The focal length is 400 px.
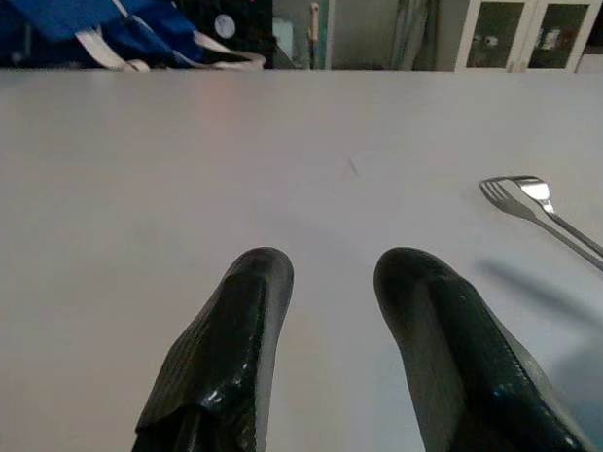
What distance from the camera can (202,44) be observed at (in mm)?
837

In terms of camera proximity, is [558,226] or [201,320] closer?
[201,320]

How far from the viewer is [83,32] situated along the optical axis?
2.358 ft

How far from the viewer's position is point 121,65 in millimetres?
725

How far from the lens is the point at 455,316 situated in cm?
6.7

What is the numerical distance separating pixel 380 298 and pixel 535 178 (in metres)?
0.29

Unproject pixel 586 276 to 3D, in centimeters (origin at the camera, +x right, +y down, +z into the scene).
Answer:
(17.3, 3.1, 23.7)

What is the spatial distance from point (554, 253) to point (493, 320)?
0.23m

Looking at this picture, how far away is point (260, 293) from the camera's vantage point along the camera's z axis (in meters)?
0.07

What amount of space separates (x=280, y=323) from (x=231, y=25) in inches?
38.78

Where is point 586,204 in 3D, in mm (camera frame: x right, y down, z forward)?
(225, -17, 307)

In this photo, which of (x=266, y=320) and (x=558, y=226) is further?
(x=558, y=226)

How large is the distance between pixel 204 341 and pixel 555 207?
0.32 m

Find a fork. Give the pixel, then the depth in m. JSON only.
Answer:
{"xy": [514, 203], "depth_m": 0.307}

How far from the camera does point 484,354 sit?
0.202ft

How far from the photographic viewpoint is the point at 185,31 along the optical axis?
82.3 cm

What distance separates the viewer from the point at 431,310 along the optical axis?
72 mm

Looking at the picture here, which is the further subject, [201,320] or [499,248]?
[499,248]
